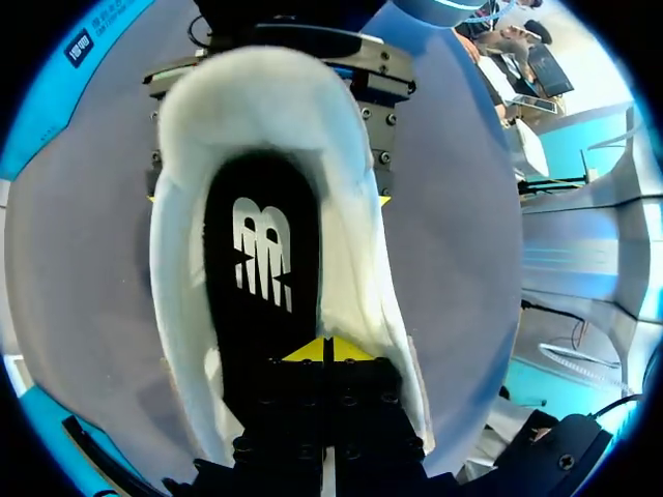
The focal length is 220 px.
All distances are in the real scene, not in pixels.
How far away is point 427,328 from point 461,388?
0.453 ft

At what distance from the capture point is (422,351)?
188mm

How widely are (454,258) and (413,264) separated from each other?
0.054m

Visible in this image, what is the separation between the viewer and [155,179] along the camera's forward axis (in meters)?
0.073

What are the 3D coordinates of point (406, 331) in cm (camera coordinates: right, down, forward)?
(7.0, 7.1, 18.2)

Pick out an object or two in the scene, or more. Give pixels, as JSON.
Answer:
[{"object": "shoe", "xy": [363, 207]}, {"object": "black insole", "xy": [260, 260]}]

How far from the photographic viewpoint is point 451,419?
214 mm

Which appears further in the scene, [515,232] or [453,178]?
[515,232]

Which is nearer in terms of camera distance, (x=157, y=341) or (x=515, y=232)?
(x=157, y=341)

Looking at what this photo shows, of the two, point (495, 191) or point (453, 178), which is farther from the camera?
point (495, 191)

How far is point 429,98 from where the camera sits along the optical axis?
19.0 cm

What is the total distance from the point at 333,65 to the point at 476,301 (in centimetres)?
25.7

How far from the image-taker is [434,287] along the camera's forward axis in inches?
7.45

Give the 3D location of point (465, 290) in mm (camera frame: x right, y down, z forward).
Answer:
(147, 40, 202)

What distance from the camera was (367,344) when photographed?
0.093 metres

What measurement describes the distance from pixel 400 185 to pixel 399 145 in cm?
4.1

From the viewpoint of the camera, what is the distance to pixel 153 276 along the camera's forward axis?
6.3 centimetres

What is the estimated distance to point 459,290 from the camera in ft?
0.653
